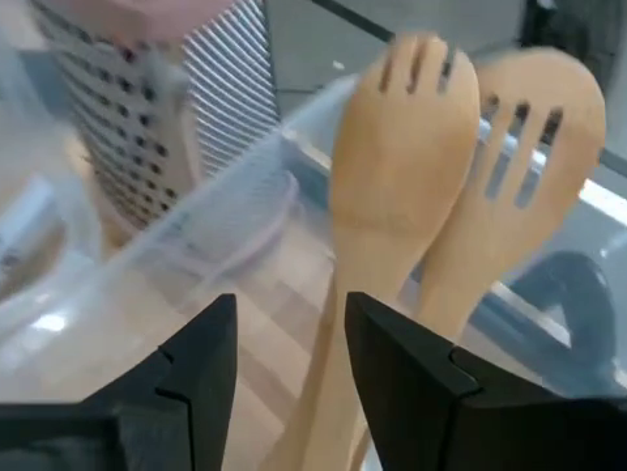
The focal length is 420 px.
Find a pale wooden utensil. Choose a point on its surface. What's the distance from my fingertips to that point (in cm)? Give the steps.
Where the fingertips would meet: pixel (296, 306), depth ≈ 10.9 cm
Pale wooden utensil: pixel (494, 230), depth ≈ 17.6 cm
Forward = object depth − fingertip depth = 17.6 − 10.9 = 6.7 cm
Right of the fingertips ≈ 9.0 cm
Down from the fingertips ≈ -2.0 cm
Total distance = √(forward² + right² + down²) = √(6.7² + 9.0² + (-2.0)²) = 11.4 cm
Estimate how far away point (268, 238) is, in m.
0.320
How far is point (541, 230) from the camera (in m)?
0.174
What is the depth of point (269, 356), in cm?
29.2
